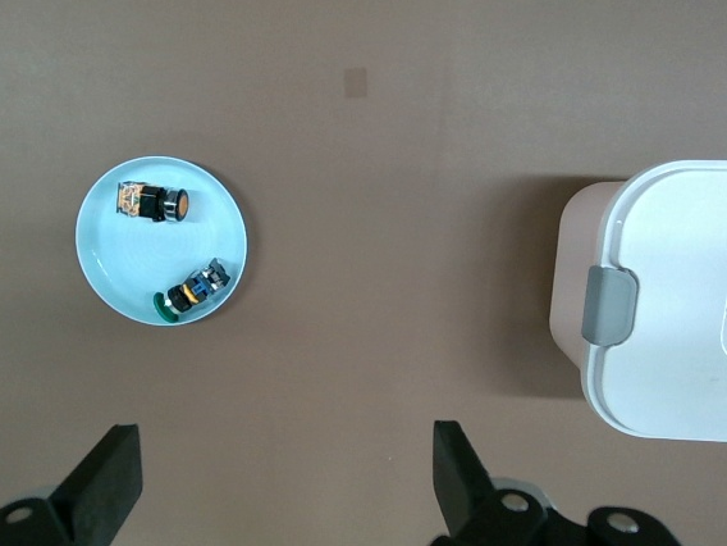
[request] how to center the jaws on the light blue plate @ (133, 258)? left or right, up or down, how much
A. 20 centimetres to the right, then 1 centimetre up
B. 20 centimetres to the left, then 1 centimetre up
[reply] B
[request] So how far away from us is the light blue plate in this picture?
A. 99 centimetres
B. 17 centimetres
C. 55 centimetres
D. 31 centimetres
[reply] C
